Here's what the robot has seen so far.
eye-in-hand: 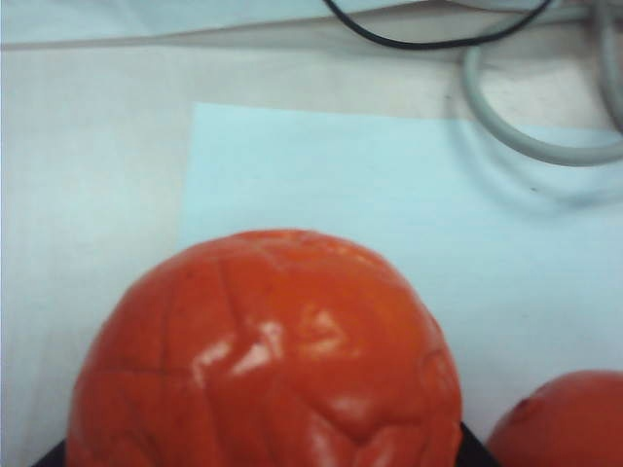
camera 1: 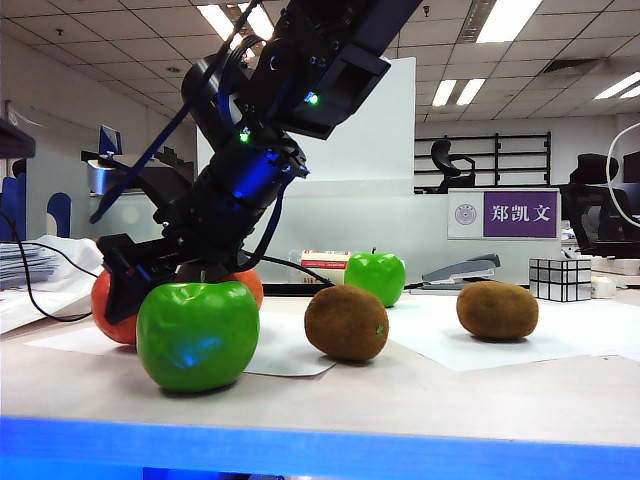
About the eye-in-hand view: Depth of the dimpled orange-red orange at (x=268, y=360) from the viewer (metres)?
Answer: 0.066 m.
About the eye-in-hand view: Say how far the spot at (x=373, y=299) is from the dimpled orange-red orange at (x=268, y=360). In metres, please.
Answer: Roughly 0.021 m in a straight line.
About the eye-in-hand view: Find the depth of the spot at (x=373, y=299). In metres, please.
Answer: 0.076 m from the camera.
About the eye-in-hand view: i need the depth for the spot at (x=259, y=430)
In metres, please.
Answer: Roughly 0.063 m from the viewpoint.
